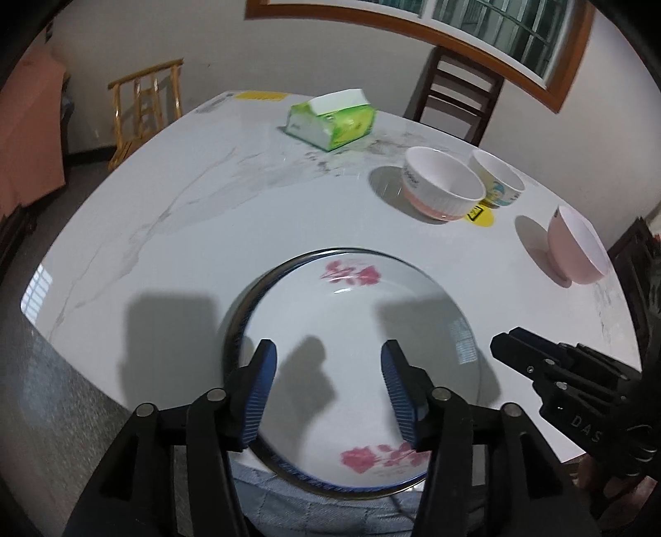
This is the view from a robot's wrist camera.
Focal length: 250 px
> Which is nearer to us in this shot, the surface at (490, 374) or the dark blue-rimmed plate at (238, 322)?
The dark blue-rimmed plate at (238, 322).
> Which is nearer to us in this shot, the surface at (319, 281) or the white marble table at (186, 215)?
The surface at (319, 281).
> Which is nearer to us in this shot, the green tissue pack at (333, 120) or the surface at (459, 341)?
The surface at (459, 341).
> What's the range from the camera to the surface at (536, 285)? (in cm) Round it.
About 28 cm.
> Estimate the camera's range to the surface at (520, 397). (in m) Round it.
About 0.19 m.
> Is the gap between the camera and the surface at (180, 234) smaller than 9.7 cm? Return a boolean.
False
